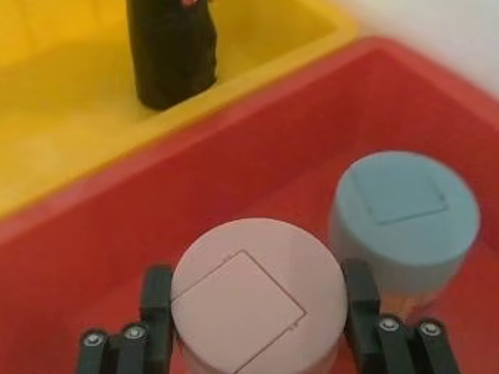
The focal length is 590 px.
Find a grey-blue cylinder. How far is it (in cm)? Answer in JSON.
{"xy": [403, 216], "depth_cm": 20.1}
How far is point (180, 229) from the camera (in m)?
0.274
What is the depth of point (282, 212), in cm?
30.2
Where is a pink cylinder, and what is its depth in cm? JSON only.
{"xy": [259, 299], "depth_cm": 17.1}
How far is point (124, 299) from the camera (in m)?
0.267
